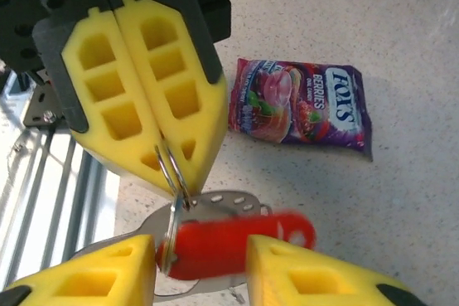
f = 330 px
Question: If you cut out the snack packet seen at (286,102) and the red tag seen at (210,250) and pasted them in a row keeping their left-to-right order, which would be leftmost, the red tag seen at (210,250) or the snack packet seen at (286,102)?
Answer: the red tag

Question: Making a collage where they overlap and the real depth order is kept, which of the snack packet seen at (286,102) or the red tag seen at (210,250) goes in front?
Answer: the red tag

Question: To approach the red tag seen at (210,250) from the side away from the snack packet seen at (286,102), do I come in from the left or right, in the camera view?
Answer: left

